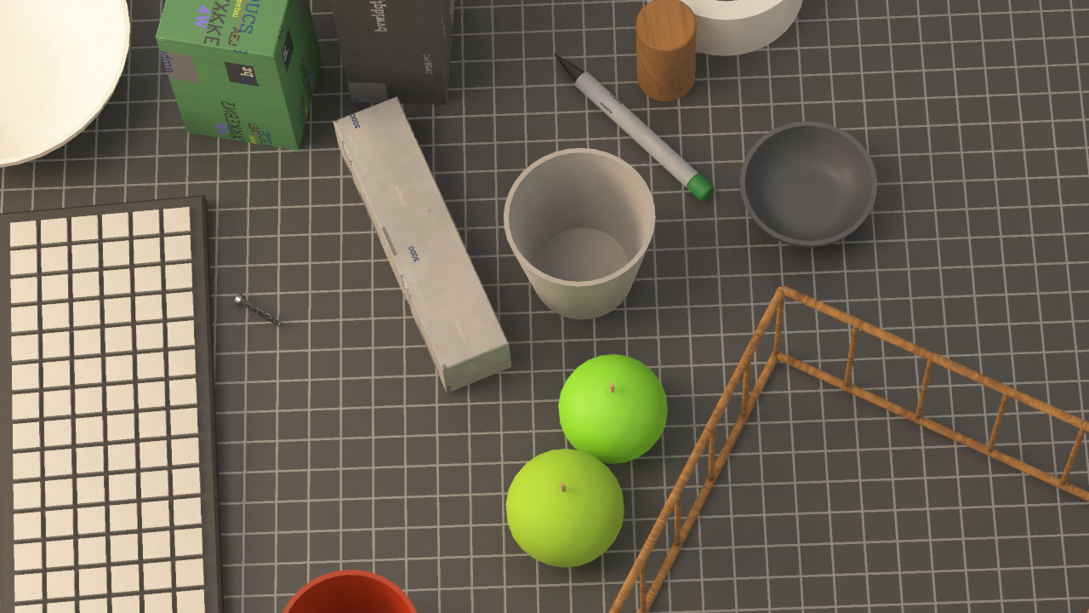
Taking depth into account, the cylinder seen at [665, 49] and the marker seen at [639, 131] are 0.07 meters apart.
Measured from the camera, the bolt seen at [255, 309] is 1.81 meters away.
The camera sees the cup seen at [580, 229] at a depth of 1.83 meters.
